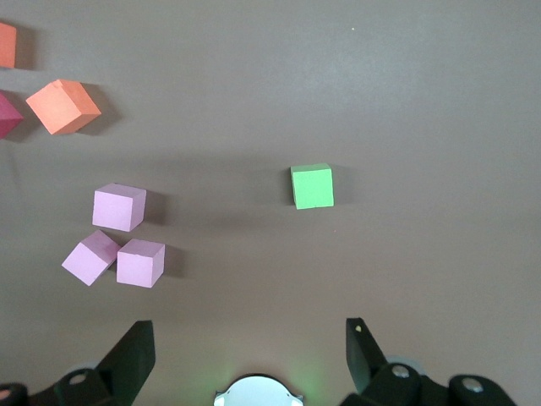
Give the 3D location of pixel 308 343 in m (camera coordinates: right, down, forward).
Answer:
(0.071, 0.279, 0.653)

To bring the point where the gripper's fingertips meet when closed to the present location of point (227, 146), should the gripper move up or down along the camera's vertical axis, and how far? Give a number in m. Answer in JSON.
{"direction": "up", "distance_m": 0.157}

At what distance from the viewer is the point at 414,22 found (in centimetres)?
49.0

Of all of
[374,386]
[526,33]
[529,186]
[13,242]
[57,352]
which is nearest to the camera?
[374,386]

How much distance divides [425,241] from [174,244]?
45.7 centimetres

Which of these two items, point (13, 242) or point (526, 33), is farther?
point (13, 242)

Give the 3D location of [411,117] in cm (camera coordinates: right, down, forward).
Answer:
(22.5, -14.0, 52.8)

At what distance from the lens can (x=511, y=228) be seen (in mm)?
572

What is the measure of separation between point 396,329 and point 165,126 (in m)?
0.573

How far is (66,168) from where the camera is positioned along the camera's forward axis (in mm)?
575

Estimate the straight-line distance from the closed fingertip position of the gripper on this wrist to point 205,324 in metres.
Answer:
0.534

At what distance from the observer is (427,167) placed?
21.60 inches

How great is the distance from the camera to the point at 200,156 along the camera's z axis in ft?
1.837

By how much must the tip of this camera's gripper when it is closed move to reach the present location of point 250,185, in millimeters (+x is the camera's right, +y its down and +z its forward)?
(-27, -92, 406)

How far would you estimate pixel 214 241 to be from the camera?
60.2 centimetres

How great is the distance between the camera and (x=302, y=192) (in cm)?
50.8

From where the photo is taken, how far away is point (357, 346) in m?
0.130

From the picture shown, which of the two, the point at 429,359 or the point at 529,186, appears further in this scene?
the point at 429,359

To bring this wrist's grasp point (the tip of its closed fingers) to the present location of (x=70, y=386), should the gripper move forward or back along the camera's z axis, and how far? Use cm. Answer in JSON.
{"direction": "back", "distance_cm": 6.5}

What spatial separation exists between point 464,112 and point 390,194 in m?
0.174

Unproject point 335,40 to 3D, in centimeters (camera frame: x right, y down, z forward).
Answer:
(9.7, -25.3, 50.2)

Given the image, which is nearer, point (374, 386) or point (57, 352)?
point (374, 386)

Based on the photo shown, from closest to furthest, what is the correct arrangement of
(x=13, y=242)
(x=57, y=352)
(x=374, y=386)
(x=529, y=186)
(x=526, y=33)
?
(x=374, y=386) < (x=526, y=33) < (x=529, y=186) < (x=13, y=242) < (x=57, y=352)

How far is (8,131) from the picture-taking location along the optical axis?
555 millimetres

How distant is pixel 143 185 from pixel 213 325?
305 mm

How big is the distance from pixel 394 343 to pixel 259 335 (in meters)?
0.269

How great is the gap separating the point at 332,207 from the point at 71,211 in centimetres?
47.5
